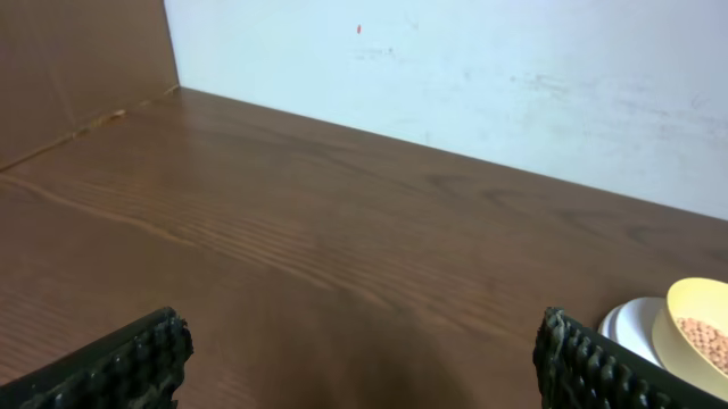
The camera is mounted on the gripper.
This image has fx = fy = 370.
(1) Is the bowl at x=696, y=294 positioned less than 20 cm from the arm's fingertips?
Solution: No.
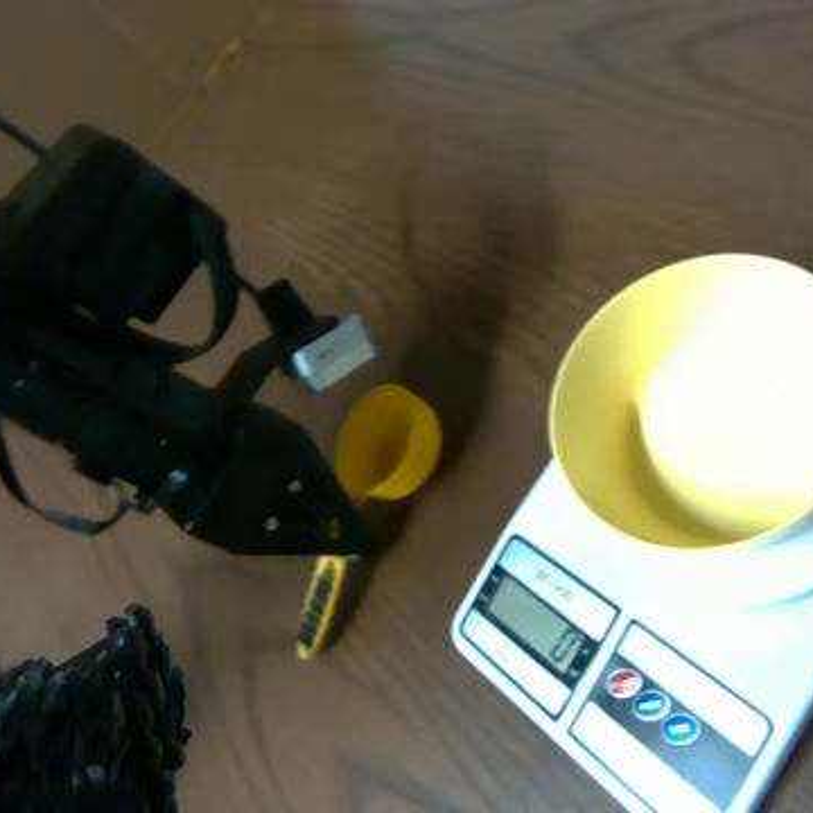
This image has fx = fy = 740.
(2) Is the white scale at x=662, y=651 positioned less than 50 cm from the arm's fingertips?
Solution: Yes.
